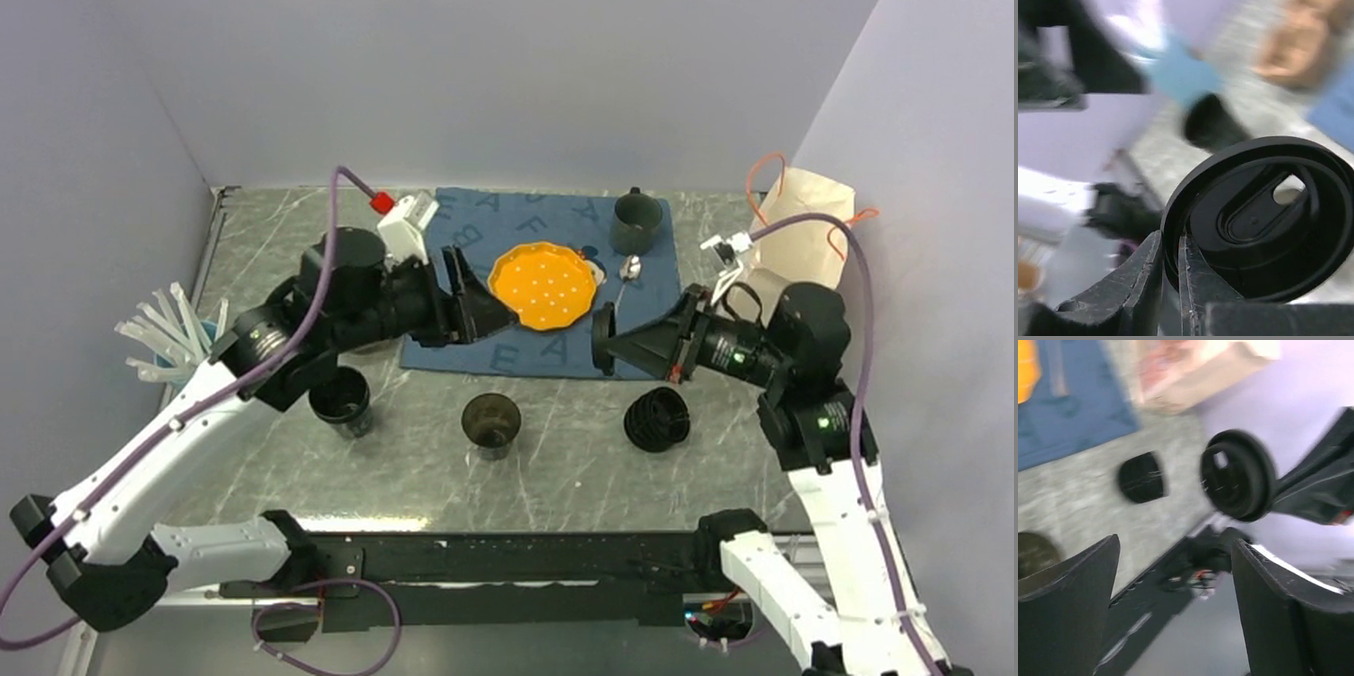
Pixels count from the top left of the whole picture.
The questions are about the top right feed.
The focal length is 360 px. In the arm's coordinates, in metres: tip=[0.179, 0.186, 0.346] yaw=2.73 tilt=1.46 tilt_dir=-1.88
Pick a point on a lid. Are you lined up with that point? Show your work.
Lid: at (1276, 217)
Spot straight below the gripper: (1170, 240)
Error right in the image ≈ 0.029 m
Error up in the image ≈ 0.017 m
Image right, in the arm's axes = (cos(yaw), sin(yaw)) = (cos(2.73), sin(2.73)) = (-0.916, 0.400)
Image up, in the arm's axes = (-sin(yaw), cos(yaw)) = (-0.400, -0.916)
Move = error right * image right + error up * image up = 0.029 * (-0.916, 0.400) + 0.017 * (-0.400, -0.916) = (-0.033, -0.004) m
New position = tip + move = (0.179, 0.186) + (-0.033, -0.004) = (0.146, 0.182) m
Distance to move = sqrt((-0.033)^2 + (-0.004)^2) = 0.033 m
Lined up (within 0.02 m)? 0.033 >= 0.02, so no
